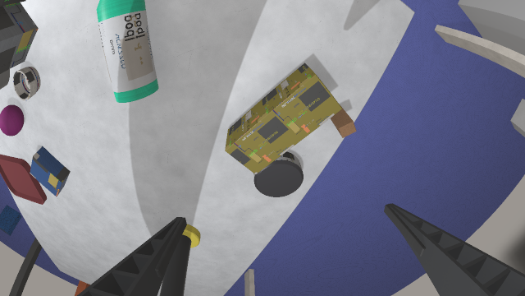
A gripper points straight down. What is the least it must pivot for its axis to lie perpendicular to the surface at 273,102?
90 degrees

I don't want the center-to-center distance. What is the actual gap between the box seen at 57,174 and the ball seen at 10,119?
6 centimetres

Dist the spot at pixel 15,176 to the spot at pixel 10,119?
31 centimetres

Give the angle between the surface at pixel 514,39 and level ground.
90 degrees

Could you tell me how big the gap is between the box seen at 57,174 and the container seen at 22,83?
13 centimetres

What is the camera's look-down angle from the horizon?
55 degrees

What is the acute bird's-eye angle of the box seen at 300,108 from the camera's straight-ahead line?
52 degrees

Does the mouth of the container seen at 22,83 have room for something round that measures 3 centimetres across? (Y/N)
Y

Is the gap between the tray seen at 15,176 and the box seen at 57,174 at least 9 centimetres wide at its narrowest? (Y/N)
N

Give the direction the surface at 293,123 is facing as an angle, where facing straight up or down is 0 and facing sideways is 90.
0 degrees

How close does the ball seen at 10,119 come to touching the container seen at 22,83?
5 centimetres

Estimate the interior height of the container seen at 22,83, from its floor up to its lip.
3 centimetres

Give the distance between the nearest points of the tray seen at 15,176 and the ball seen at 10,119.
13 centimetres

